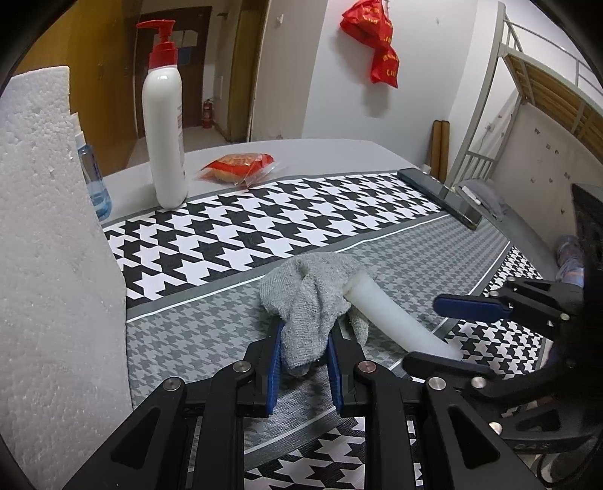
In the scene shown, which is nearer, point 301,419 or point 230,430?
point 230,430

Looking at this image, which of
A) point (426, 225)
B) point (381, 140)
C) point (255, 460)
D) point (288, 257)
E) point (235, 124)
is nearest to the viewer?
point (255, 460)

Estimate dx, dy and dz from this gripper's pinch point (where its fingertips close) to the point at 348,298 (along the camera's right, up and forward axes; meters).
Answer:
(0.026, 0.014, 0.001)

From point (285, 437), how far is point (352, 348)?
65 millimetres

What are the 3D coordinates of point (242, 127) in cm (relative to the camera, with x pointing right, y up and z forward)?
(-70.8, 156.8, 229.7)

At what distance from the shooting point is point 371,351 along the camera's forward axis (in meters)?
0.14

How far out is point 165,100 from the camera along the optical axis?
13.4cm

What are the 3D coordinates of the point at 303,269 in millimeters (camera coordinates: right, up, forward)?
(0, -4, 126)

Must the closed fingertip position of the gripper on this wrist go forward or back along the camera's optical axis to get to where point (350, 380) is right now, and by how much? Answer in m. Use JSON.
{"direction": "back", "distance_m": 0.057}

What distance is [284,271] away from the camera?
0.13 metres

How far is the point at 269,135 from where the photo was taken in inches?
59.63

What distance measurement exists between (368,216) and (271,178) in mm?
129

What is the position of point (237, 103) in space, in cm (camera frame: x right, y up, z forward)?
(-72.8, 177.1, 207.6)

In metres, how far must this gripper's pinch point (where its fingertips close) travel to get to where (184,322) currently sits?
0.08

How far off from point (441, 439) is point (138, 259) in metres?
0.22

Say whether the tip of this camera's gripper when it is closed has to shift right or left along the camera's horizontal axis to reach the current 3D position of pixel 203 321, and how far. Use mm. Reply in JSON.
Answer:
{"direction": "left", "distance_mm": 64}

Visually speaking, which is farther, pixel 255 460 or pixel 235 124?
pixel 235 124

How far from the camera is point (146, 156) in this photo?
1.99 meters

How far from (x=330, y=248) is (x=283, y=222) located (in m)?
0.05

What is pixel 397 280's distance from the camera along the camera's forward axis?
18.8 cm

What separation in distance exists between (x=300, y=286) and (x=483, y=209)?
1474mm

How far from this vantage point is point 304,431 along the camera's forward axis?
0.10 meters

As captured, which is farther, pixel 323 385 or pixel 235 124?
pixel 235 124

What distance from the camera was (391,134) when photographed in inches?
58.46

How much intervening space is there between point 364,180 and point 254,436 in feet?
1.08

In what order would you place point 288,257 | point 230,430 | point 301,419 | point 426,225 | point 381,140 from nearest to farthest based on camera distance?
point 230,430 < point 301,419 < point 288,257 < point 426,225 < point 381,140

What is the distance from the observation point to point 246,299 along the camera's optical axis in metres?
0.16
